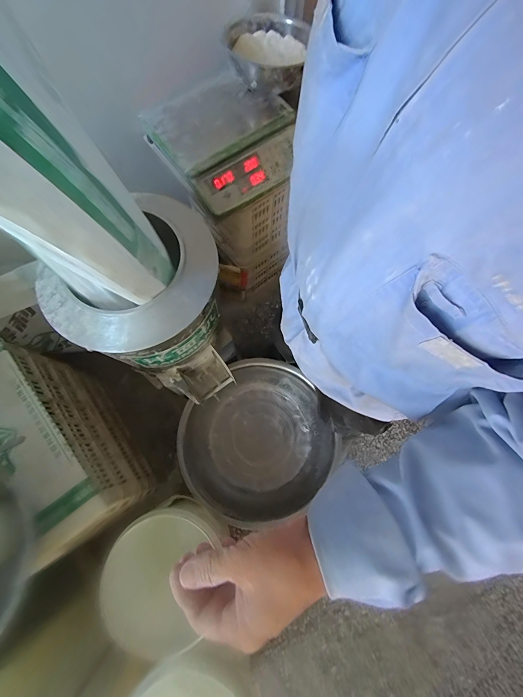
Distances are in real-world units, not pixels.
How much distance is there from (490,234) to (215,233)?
102.7 centimetres

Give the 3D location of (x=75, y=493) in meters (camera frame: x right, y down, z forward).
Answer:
(-0.377, 0.293, 0.621)

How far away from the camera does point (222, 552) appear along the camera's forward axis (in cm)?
23.4

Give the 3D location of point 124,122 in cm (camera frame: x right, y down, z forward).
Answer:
(-34.9, -57.6, 78.1)

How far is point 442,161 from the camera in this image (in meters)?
0.135

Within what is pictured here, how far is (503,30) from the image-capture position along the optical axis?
0.107 meters

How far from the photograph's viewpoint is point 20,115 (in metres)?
0.195

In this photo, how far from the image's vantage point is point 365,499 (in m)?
0.239

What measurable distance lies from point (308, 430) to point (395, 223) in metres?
1.103

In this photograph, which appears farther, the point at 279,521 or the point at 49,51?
the point at 279,521

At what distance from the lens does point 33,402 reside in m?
0.667

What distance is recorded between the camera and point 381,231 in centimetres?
17.8

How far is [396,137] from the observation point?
0.154m

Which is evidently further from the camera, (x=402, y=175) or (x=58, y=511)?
(x=58, y=511)

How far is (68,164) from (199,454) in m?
1.004

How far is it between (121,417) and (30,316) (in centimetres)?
46.8

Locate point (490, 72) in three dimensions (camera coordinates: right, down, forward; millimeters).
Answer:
(84, -101, 112)

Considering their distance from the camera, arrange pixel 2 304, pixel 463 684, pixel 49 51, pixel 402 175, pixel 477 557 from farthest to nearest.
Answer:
pixel 463 684 > pixel 2 304 > pixel 49 51 > pixel 477 557 > pixel 402 175

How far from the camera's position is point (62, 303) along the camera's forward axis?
22.54 inches

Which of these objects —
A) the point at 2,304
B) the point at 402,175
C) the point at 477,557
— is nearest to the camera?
the point at 402,175

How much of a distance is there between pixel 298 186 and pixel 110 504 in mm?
807

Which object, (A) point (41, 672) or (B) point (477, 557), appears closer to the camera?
(B) point (477, 557)
